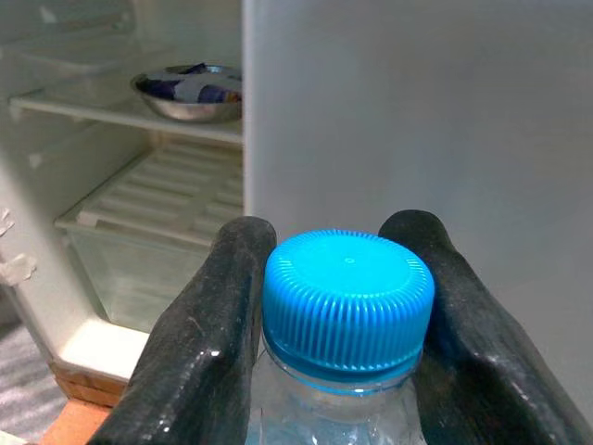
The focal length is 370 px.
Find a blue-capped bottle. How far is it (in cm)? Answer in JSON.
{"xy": [348, 296], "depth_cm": 6.0}
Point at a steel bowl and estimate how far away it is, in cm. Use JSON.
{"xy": [176, 110], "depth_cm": 40.0}
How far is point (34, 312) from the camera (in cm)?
54.8
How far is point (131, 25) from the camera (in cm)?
60.5
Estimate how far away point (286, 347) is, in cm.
6.5
